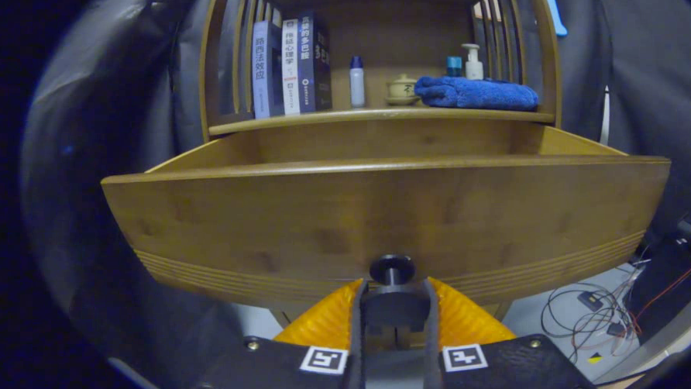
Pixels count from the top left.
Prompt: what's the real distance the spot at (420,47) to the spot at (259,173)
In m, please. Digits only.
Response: 0.655

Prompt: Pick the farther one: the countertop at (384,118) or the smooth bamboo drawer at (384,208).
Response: countertop

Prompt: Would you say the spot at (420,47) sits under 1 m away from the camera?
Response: yep

